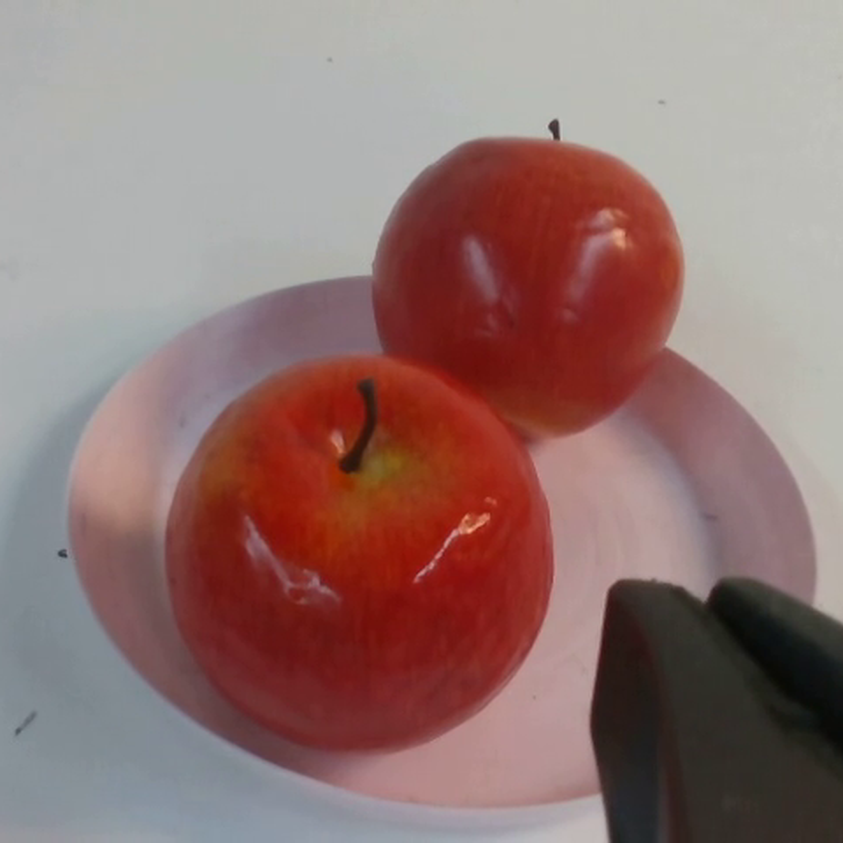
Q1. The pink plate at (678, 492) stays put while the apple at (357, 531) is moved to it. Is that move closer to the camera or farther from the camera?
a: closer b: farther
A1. b

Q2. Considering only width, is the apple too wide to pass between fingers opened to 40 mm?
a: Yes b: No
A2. a

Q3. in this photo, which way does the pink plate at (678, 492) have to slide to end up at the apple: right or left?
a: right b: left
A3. b

